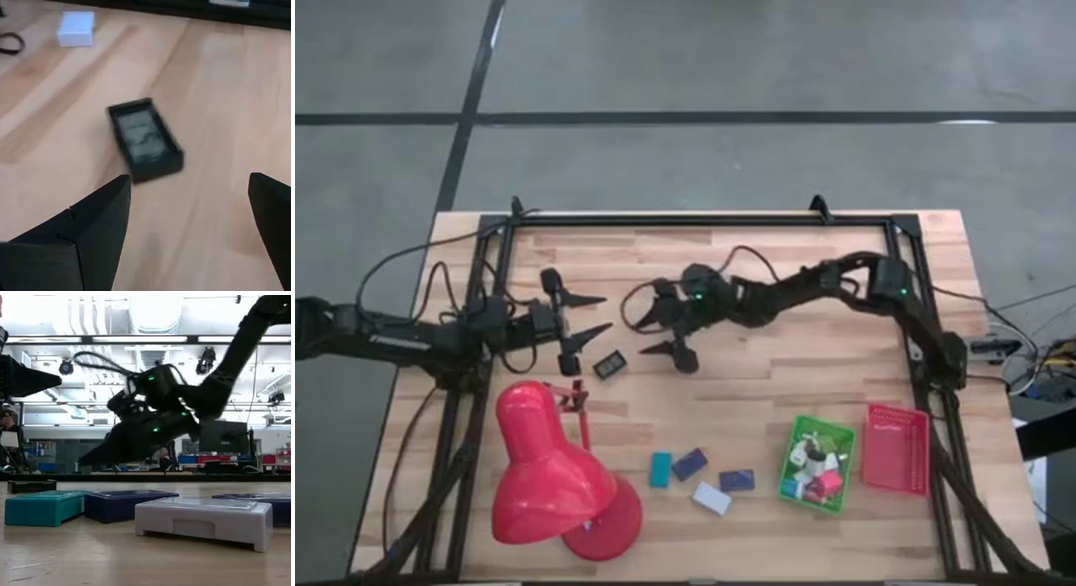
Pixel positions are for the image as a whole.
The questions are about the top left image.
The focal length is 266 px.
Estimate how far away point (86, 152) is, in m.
0.179
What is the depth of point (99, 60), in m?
0.265
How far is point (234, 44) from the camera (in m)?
0.295
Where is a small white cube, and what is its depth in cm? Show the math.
Position in the image: (76, 27)
Endpoints: (57, 29), (93, 29)
Apparent size = 93 - 57 = 36 px
Real size ~ 3.7 cm
Distance from the camera = focal length * real size / apparent size = 266 * 3.7 / 36 = 27.3 cm
